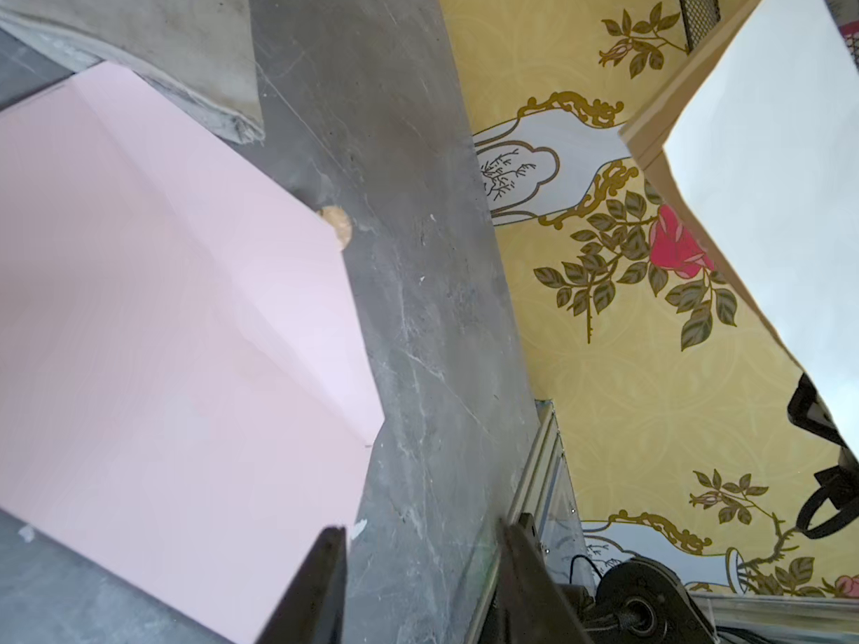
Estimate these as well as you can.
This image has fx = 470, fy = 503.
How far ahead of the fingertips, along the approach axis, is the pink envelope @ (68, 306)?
7.1 cm.
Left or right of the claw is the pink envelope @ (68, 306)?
Left.
